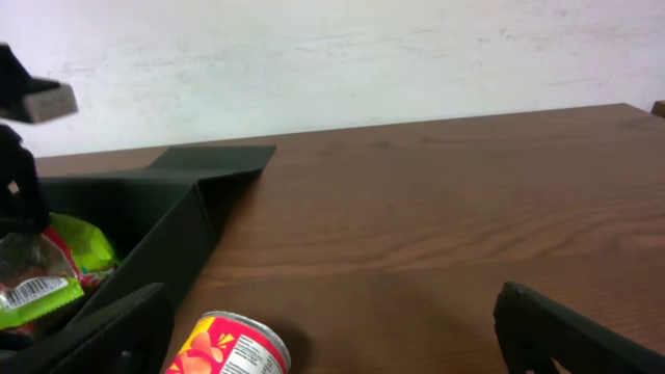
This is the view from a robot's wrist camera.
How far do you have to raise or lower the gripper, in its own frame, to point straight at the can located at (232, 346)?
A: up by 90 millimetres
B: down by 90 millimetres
B
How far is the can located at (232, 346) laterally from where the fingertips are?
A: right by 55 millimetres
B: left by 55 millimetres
B
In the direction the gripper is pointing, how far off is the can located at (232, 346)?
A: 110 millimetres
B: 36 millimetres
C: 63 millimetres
C
